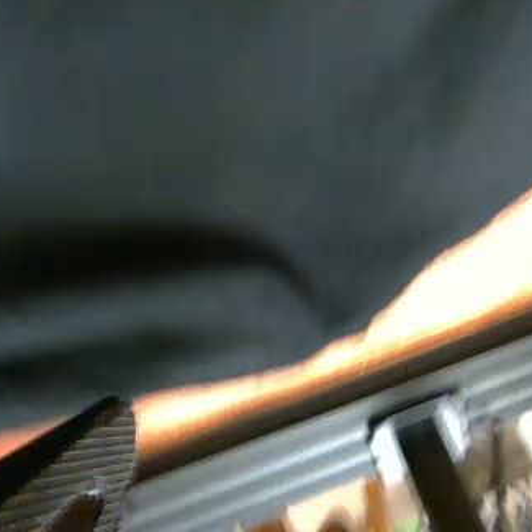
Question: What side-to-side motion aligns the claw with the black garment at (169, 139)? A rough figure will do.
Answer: 6 centimetres to the left

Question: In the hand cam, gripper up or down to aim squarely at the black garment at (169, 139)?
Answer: up

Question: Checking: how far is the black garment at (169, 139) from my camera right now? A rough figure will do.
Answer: ~17 centimetres

